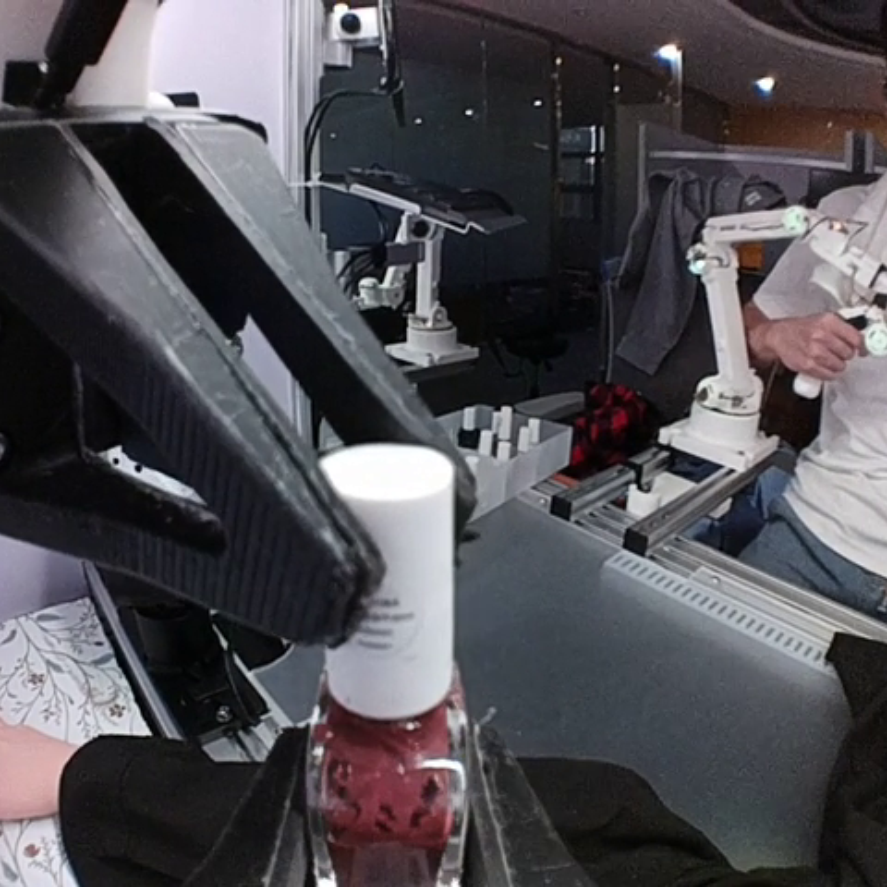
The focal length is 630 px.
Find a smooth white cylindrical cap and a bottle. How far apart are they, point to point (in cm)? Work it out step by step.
Smooth white cylindrical cap: pixel (388, 673), depth ≈ 6.9 cm
Bottle: pixel (388, 725), depth ≈ 7.2 cm
Difference in the image plane ≈ 0.8 cm
Depth difference = 7.2 - 6.9 = 0.3 cm
Distance = sqrt(difference in the image plane^2 + depth difference^2) = sqrt(0.8^2 + 0.3^2) = 0.9 cm
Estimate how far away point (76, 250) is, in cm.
6.3
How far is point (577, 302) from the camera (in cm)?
410.9
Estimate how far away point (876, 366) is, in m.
0.665
